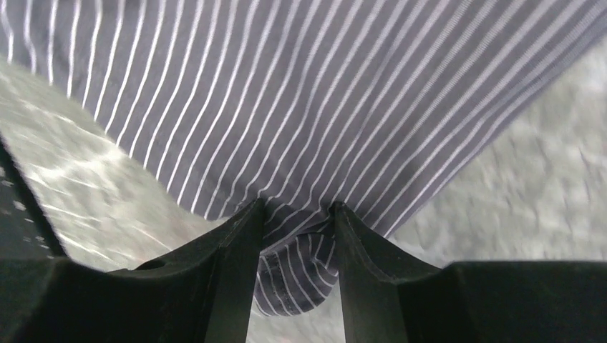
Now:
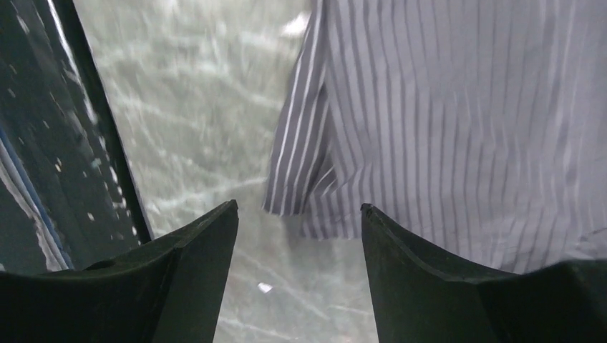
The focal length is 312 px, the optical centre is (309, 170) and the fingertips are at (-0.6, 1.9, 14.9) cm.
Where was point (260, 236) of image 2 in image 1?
[170, 219]
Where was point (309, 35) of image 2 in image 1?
out of view
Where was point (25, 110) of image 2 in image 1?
out of view
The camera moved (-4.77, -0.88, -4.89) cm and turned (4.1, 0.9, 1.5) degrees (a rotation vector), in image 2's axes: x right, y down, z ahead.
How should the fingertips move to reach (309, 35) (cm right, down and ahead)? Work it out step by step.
Match in image 1: out of view, so can't triangulate
Estimated depth ~ 15.1 cm
Right of the camera = (x - centre x) * depth / focal length = (309 - 309) * 15.1 / 312 = 0.0 cm
Down from the camera = (y - centre y) * depth / focal length = (35 - 170) * 15.1 / 312 = -6.5 cm
Offset = (right, down, depth) - fingertips = (0.0, -6.5, 15.1) - (-0.6, 1.9, 14.9) = (0.6, -8.4, 0.2) cm
Between the fingers? no
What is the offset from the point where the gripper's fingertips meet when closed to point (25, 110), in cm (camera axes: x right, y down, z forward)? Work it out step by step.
Match in image 1: out of view, so can't triangulate
Estimated depth ~ 17.8 cm
Right of the camera ~ -16.4 cm
Down from the camera ~ -3.5 cm
Offset = (right, down, depth) - fingertips = (-16.4, -3.5, 17.8) - (-0.6, 1.9, 14.9) = (-15.8, -5.4, 2.9) cm
Between the fingers? no
